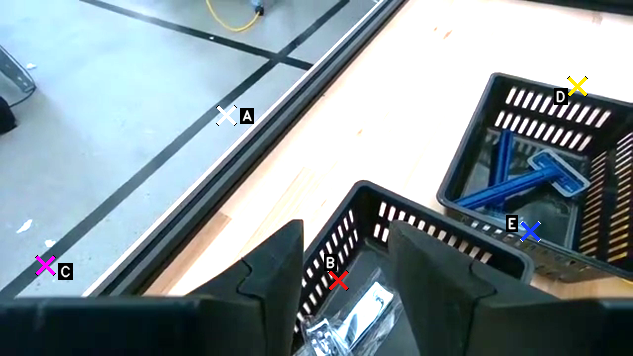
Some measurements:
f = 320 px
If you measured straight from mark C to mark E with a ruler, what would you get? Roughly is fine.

About 1.7 metres

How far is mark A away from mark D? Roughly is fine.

About 1.6 metres

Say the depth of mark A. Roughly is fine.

About 1.7 metres

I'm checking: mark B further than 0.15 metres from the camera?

Yep

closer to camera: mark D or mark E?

Mark E

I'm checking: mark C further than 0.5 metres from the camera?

Yep

